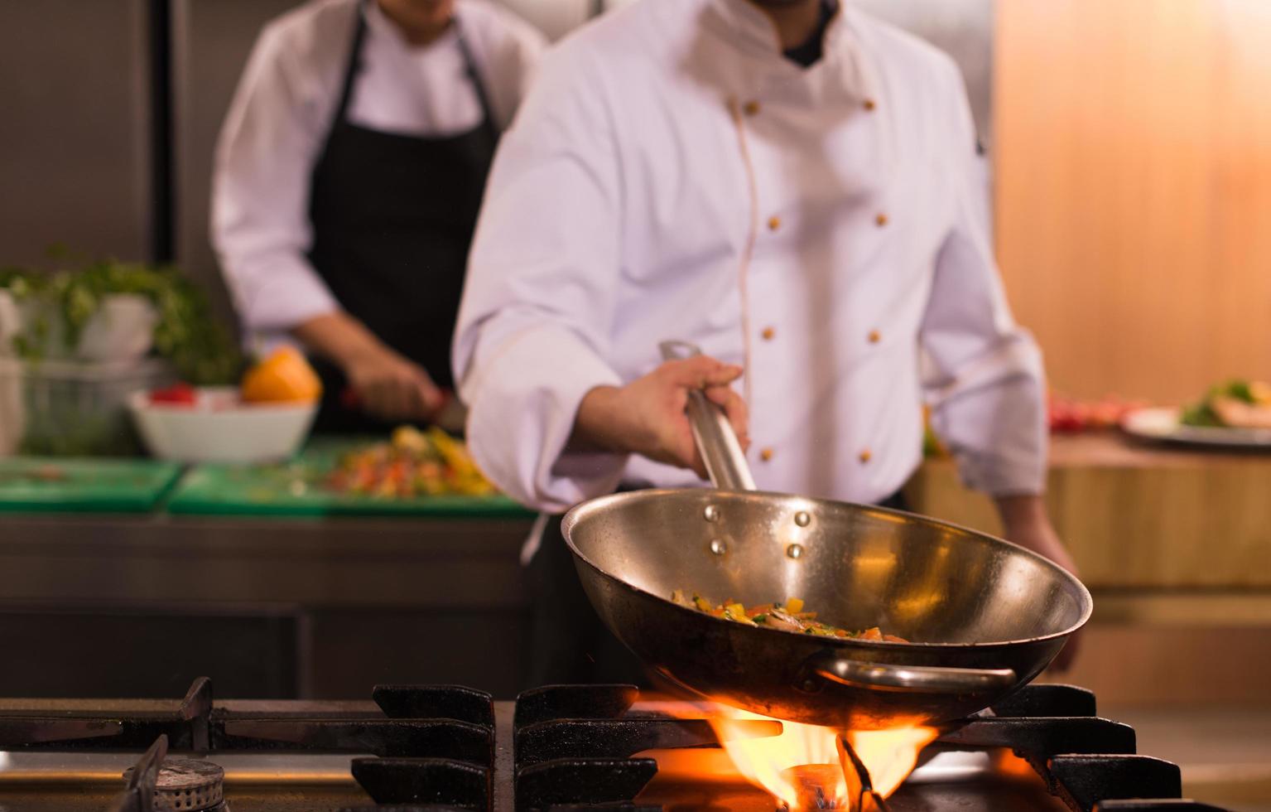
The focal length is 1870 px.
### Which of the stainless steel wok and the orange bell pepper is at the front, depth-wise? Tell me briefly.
The stainless steel wok, it seems.

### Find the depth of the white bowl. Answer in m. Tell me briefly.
Roughly 2.12 m from the viewpoint.

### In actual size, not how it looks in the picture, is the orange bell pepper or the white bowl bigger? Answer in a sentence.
The white bowl is the larger one.

